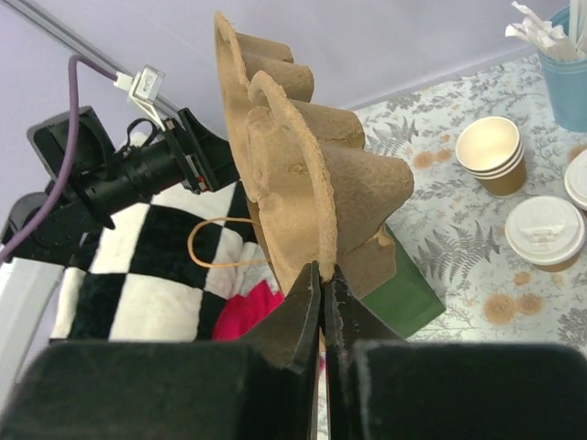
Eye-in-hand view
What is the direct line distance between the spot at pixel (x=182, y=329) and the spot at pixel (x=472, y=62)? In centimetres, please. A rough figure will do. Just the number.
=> 76
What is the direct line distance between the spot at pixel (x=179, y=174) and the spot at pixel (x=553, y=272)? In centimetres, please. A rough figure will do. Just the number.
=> 51
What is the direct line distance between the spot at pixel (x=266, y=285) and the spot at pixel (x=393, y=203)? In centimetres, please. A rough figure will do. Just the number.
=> 73
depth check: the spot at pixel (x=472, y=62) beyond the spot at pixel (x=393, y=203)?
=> Yes
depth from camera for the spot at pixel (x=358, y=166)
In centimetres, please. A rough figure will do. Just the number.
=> 14
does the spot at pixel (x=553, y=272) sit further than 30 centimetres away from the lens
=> Yes
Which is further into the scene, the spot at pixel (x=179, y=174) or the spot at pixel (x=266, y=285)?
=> spot at pixel (x=266, y=285)
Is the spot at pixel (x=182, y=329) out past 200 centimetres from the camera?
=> No
